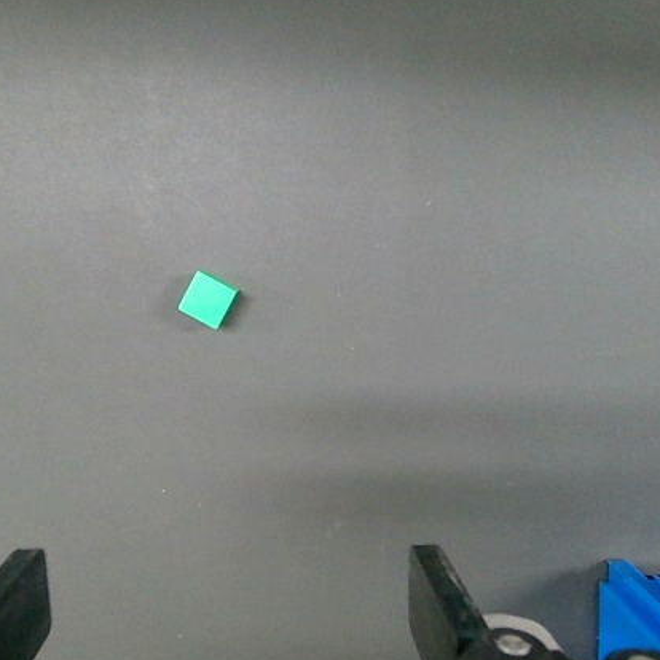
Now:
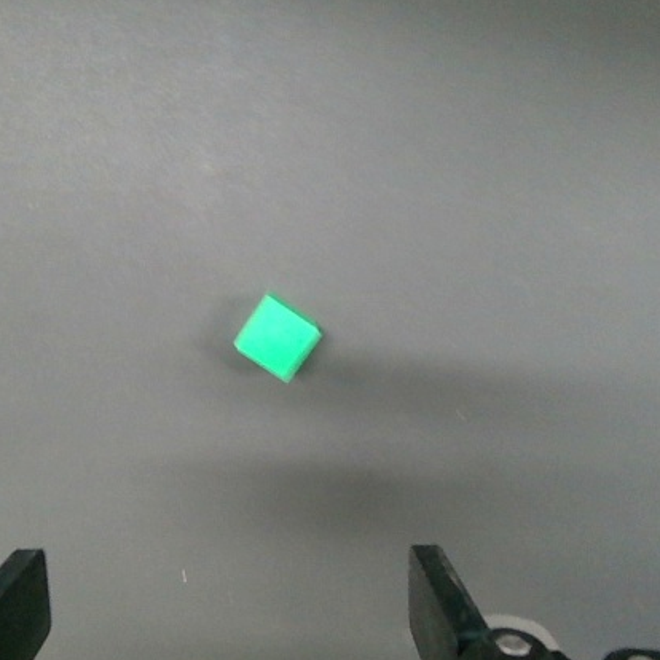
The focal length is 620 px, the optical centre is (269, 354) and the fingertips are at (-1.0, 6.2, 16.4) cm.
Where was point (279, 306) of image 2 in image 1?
[210, 279]
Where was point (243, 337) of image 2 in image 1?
[183, 301]
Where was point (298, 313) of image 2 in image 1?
[224, 282]
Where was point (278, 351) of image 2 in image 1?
[209, 309]
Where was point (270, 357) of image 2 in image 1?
[203, 313]
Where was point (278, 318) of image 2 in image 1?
[206, 285]
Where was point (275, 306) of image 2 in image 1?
[206, 279]
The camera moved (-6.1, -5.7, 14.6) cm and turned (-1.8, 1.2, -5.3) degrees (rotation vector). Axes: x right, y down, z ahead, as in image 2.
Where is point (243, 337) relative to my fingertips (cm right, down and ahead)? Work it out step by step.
Match in image 1: (183, 301)
Lens distortion: small
With the camera's turn undone = (183, 301) rotated by (1.8, -1.2, 5.3) degrees = (176, 273)
Parallax in x = 176 - 243 = -67 px
Pixels from centre = 176 - 269 = -93 px
Depth = (focal length * move right - pixels from centre * move ahead) / parallax = (620 * (-6.1) - (-93) * 14.6) / (-67) = (-3782 - (-1357.8)) / (-67) = -2424.2 / (-67) = 36.2 cm
Right of the camera = (x - centre x) * depth / focal length = (243 - 269) * 36.2 / 620 = -1.5 cm
Down from the camera = (y - centre y) * depth / focal length = (337 - 354) * 36.2 / 620 = -1.0 cm
From the fingertips = (right, down, depth) - fingertips = (-1.5, -1.0, 36.2) - (-1.0, 6.2, 16.4) = (-0.5, -7.2, 19.8) cm
Between the fingers? no
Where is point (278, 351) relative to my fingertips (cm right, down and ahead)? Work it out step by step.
Match in image 1: (209, 309)
Lens distortion: small
With the camera's turn undone = (209, 309) rotated by (1.8, -1.2, 5.3) degrees = (201, 283)
Parallax in x = 201 - 278 = -77 px
Pixels from centre = 201 - 269 = -68 px
Depth = (focal length * move right - pixels from centre * move ahead) / parallax = (620 * (-6.1) - (-68) * 14.6) / (-77) = (-3782 - (-992.8)) / (-77) = -2789.2 / (-77) = 36.2 cm
Right of the camera = (x - centre x) * depth / focal length = (278 - 269) * 36.2 / 620 = 0.5 cm
Down from the camera = (y - centre y) * depth / focal length = (351 - 354) * 36.2 / 620 = -0.2 cm
From the fingertips = (right, down, depth) - fingertips = (0.5, -0.2, 36.2) - (-1.0, 6.2, 16.4) = (1.5, -6.4, 19.8) cm
Between the fingers? no
